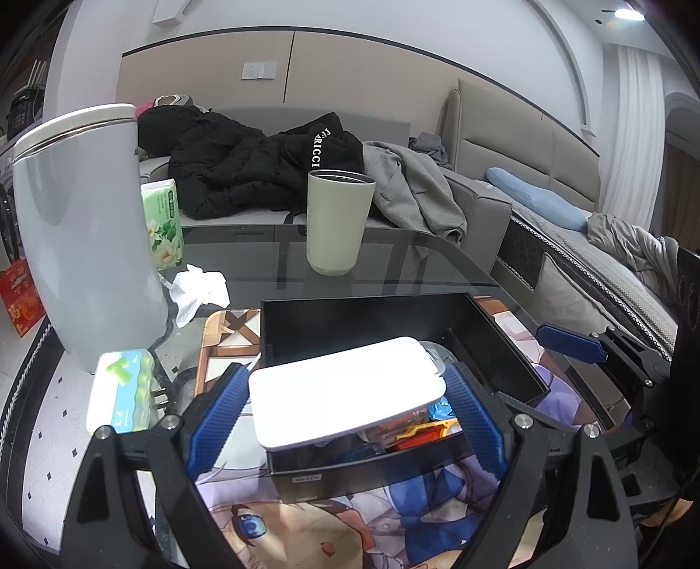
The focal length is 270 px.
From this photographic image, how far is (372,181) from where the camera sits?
1.081 feet

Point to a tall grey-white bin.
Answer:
[88,228]

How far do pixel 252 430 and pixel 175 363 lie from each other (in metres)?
0.10

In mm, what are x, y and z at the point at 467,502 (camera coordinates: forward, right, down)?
(131, 84, 149)

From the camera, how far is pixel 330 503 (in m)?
0.13

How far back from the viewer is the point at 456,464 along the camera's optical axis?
15.9 cm

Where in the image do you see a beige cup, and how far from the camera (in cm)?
[339, 221], 31.6 cm

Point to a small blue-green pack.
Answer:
(123,390)

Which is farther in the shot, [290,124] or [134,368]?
[290,124]

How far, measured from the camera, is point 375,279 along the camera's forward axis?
37.1 cm

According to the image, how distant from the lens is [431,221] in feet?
2.67

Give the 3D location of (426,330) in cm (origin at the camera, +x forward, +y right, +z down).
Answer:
(23.4, 7.0, 3.5)

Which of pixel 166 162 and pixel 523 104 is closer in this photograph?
pixel 166 162

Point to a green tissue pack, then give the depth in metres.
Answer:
(164,219), 0.275 metres

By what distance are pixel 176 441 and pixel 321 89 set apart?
1.47 m

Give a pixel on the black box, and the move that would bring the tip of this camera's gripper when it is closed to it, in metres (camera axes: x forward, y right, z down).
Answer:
(372, 315), offset (0.075, 0.019, -0.016)

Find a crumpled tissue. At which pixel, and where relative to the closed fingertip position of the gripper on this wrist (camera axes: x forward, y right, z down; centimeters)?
(199, 291), offset (13.8, -16.6, -3.4)

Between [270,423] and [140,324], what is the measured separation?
196mm

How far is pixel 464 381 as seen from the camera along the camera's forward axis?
96 millimetres

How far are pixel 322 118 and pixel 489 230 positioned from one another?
69.6cm

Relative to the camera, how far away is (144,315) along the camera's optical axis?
0.672 feet

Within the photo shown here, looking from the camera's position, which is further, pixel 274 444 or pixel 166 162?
pixel 166 162

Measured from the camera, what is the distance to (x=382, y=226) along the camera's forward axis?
2.585 ft
